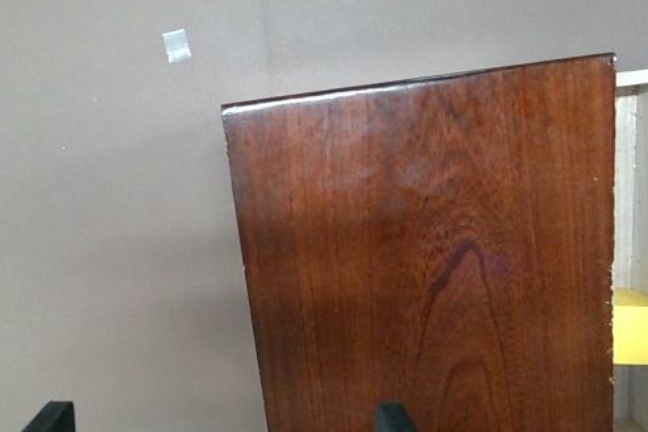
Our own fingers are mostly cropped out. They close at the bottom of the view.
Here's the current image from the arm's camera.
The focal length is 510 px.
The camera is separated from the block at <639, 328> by 418mm.
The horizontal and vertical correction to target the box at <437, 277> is 137mm right and 11mm up.
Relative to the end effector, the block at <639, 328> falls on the right.
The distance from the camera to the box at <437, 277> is 358mm.
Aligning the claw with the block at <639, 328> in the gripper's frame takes 326mm right and 43mm down.
